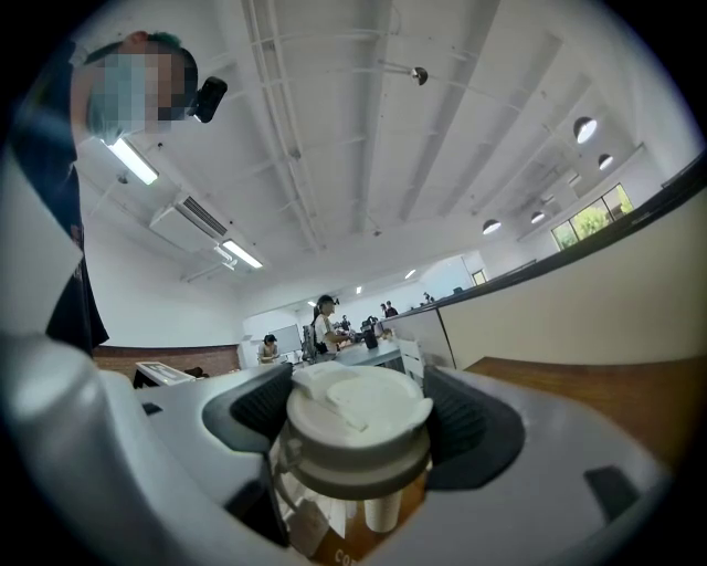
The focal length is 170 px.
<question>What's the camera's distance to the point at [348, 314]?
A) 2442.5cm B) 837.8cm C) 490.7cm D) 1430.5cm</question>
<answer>C</answer>
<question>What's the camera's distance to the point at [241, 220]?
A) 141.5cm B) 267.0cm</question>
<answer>B</answer>
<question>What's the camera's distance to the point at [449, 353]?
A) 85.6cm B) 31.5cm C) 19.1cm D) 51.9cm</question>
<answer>A</answer>
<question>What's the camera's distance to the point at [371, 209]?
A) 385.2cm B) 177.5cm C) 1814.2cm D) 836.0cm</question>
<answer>A</answer>
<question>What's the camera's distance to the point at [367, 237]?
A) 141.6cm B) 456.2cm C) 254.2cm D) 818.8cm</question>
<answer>B</answer>
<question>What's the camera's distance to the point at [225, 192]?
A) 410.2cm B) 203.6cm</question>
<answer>B</answer>
